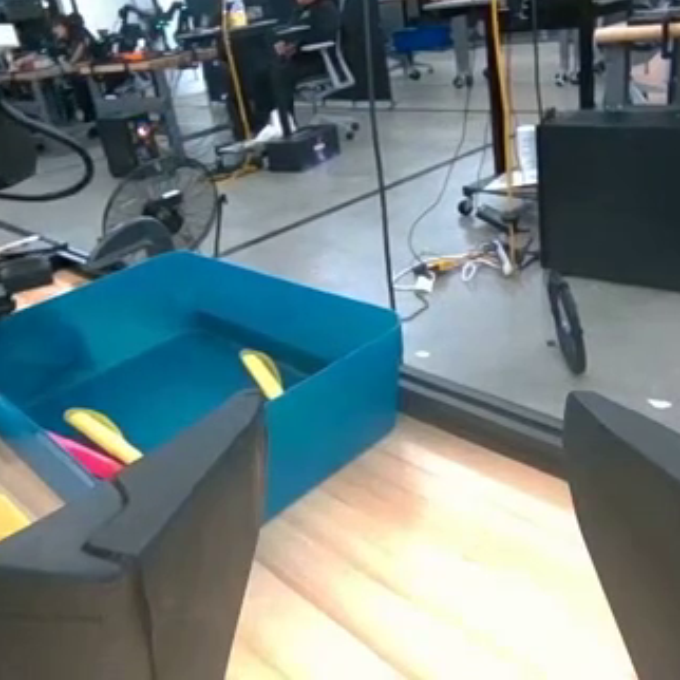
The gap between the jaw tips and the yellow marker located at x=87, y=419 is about 37 centimetres.
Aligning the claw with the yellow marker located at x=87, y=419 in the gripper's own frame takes 18 centimetres to the left and 16 centimetres down.
